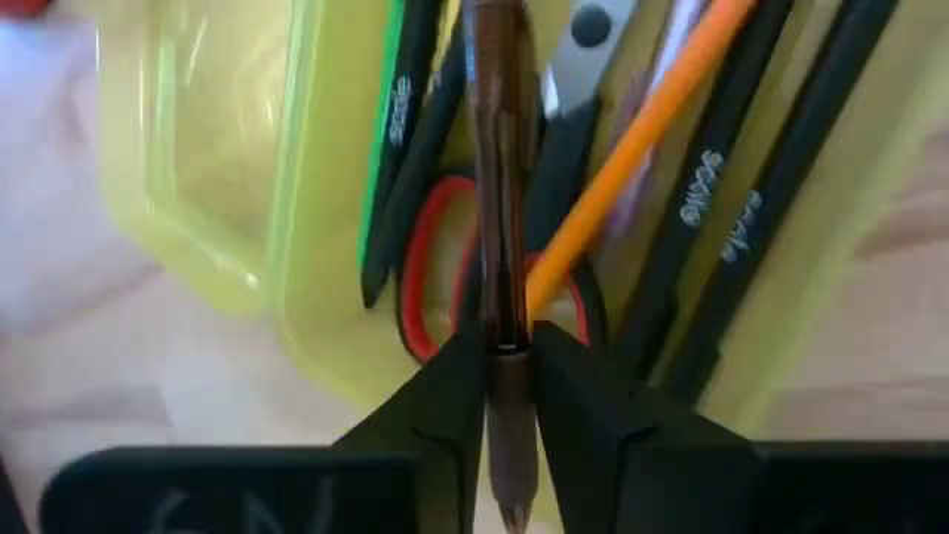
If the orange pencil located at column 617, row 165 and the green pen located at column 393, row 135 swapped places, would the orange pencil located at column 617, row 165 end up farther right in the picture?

No

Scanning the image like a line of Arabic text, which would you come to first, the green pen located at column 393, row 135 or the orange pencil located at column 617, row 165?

The orange pencil

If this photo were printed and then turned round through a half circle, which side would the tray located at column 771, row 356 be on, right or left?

Left

